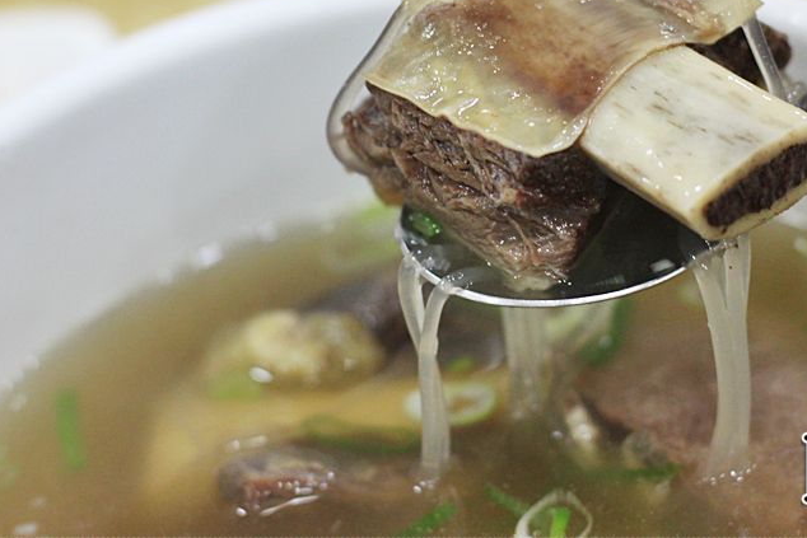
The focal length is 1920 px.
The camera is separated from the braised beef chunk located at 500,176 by 25.0 cm.
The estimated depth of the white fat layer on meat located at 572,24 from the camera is 25.7 cm.
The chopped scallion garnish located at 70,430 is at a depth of 30.1 cm.
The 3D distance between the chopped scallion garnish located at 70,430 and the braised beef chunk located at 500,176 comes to 9.3 cm.
